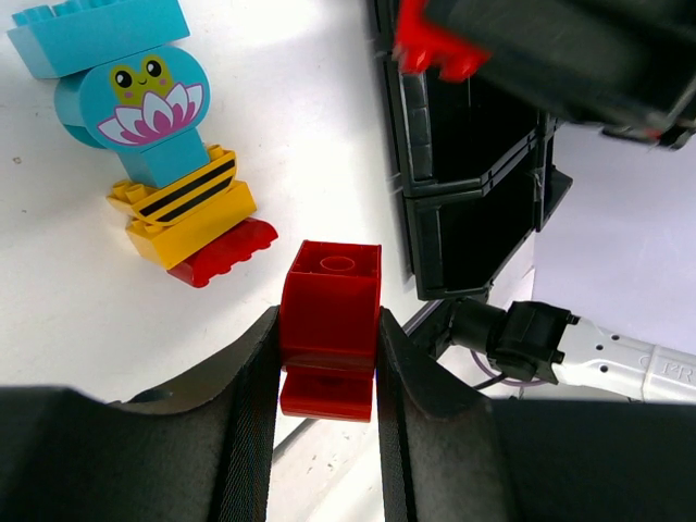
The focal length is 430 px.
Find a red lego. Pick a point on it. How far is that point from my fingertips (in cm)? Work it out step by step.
Where the fingertips would meet: at (329, 314), depth ~ 14.9 cm
Red lego: at (330, 305), depth ~ 13.5 cm
Ahead = object depth - fingertip depth = 13.5 - 14.9 = -1.4 cm
Right of the fingertips ~ 0.1 cm
Down from the fingertips ~ -0.5 cm
Distance = sqrt(ahead**2 + right**2 + down**2) = sqrt((-1.4)**2 + 0.1**2 + (-0.5)**2) = 1.5 cm
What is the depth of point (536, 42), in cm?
12.3
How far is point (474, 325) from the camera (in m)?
0.522
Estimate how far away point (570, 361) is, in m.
0.432
